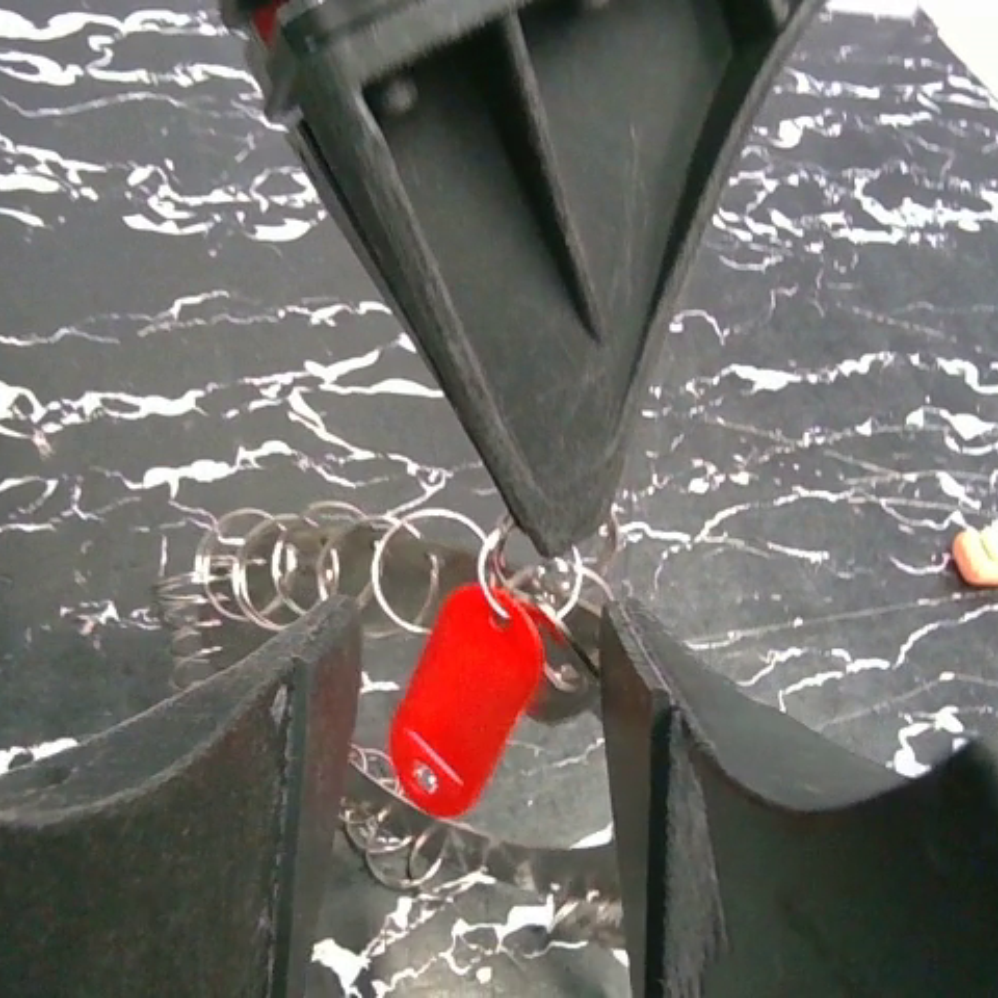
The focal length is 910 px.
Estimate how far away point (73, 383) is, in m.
0.332
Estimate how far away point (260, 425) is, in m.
0.341
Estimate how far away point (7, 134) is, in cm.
40.2
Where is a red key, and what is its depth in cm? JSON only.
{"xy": [475, 680], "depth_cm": 14.3}
